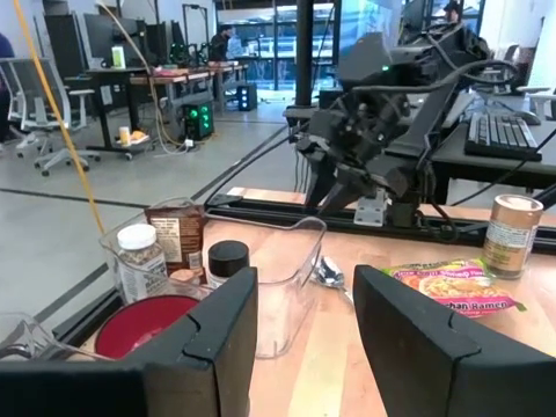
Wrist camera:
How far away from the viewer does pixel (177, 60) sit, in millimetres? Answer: 4832 millimetres
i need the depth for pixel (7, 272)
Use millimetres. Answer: 2065 millimetres
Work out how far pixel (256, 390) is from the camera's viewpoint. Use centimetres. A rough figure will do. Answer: 37 centimetres
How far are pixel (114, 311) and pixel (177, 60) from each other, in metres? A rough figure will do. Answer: 4.94 metres
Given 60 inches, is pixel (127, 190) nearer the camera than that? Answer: no
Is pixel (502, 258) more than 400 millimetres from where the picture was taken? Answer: yes
